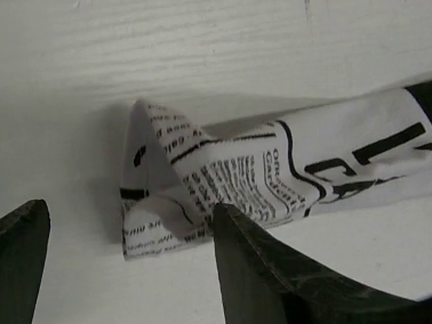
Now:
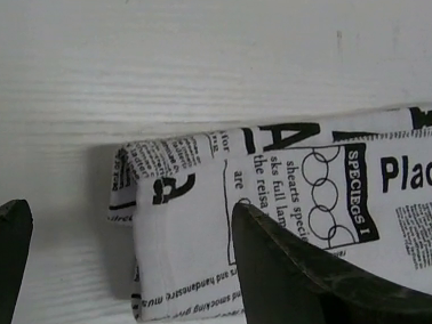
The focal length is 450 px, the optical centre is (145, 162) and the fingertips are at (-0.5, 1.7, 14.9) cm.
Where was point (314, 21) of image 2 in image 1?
out of view
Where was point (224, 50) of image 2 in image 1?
[184, 37]
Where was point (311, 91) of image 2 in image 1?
[280, 64]
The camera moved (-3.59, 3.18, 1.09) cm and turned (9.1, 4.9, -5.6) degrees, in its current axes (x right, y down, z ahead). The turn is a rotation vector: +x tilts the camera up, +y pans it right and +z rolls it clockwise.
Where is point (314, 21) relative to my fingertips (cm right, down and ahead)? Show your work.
Same point in image 1: out of view, so can't triangulate
Depth by eye ≈ 24.7 cm
Right of the camera ≈ 9.4 cm
Down from the camera ≈ -7.9 cm
Offset = (right, down, depth) - fingertips = (9.4, -7.9, 24.7) - (-0.5, 1.7, 14.9) = (9.9, -9.6, 9.8) cm
Between the fingers? no
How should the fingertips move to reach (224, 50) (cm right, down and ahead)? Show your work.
Same point in image 1: (184, 37)
Lens distortion: small
Without the rotation = (184, 37) rotated by (-9.1, -4.9, 5.6) degrees = (153, 114)
Parallax in x = 153 - 224 = -71 px
Pixels from centre = 153 - 145 = 8 px
Depth = (focal length · move right - pixels from centre · move ahead) / parallax = (450 · (-3.59) - 8 · 1.09) / (-71) = (-1615.5 - 8.72) / (-71) = -1624.22 / (-71) = 22.9 cm
Right of the camera = (x - centre x) · depth / focal length = (224 - 145) · 22.9 / 450 = 4.0 cm
Down from the camera = (y - centre y) · depth / focal length = (50 - 162) · 22.9 / 450 = -5.7 cm
Offset = (right, down, depth) - fingertips = (4.0, -5.7, 22.9) - (-0.5, 1.7, 14.9) = (4.5, -7.4, 8.0) cm
Between the fingers? no
